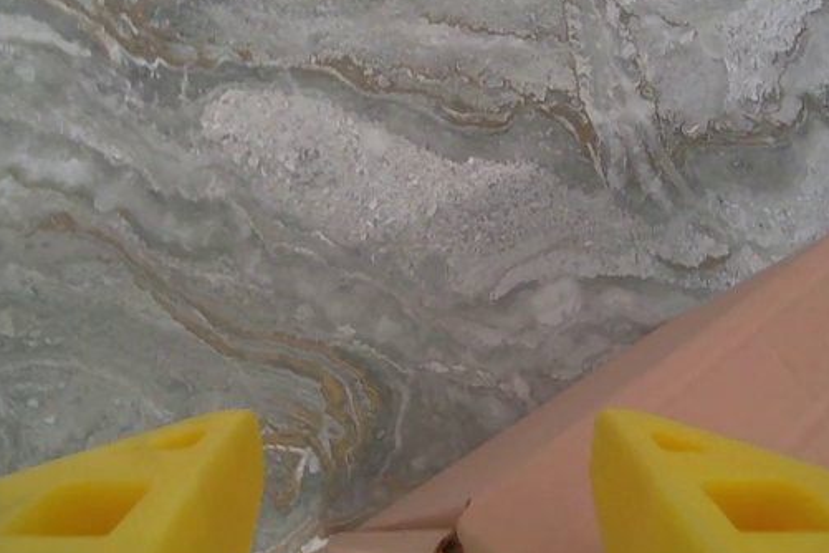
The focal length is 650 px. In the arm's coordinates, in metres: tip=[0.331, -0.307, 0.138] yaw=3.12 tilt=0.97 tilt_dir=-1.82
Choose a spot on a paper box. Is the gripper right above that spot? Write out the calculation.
Paper box: pixel (811, 361)
Spot straight below the gripper: (300, 497)
Error right in the picture ~ 0.088 m
Error up in the picture ~ 0.022 m
Picture right, in the arm's axes = (cos(yaw), sin(yaw)) = (cos(3.12), sin(3.12)) = (-1.000, 0.022)
Picture up, in the arm's axes = (-sin(yaw), cos(yaw)) = (-0.022, -1.000)
Move = error right * picture right + error up * picture up = 0.088 * (-1.000, 0.022) + 0.022 * (-0.022, -1.000) = (-0.088, -0.020) m
Target = tip + move = (0.331, -0.307) + (-0.088, -0.020) = (0.243, -0.327) m
Length of the move = sqrt((-0.088)**2 + (-0.020)**2) = 0.090 m
Lined up (within 0.02 m)? 0.090 >= 0.02, so no
